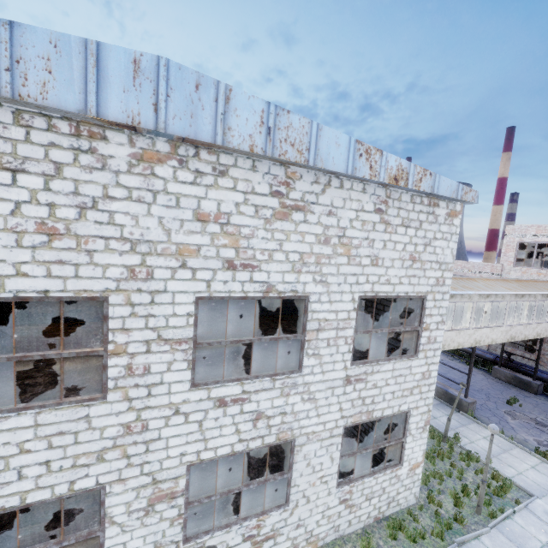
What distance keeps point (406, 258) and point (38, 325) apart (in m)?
15.3

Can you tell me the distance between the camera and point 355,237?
746cm

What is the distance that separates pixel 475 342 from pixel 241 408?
14.4 m

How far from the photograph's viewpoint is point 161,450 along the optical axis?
239 inches

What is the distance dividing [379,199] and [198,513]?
36.8 ft

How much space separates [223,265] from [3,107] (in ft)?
14.2

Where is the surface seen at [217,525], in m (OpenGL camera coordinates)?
(-1.47, -6.47, -7.05)

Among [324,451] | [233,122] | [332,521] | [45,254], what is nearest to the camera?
[45,254]

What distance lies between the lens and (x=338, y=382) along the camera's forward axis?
7.91m

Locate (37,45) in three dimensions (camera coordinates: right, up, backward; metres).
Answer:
(-3.59, 3.46, -4.16)

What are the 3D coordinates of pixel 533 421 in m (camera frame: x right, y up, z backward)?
(15.25, -8.67, -16.08)

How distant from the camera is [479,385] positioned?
2031 cm

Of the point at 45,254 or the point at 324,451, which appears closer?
the point at 45,254

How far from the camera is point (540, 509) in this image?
10.3 m

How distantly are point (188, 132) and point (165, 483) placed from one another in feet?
24.7

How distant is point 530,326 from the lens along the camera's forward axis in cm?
1720

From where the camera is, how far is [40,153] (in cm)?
457

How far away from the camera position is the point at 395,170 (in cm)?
733

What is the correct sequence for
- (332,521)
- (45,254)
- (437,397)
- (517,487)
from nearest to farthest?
(45,254)
(332,521)
(517,487)
(437,397)

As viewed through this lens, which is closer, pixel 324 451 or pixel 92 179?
pixel 92 179

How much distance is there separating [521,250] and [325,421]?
92.9 ft

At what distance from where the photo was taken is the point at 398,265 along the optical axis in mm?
8258
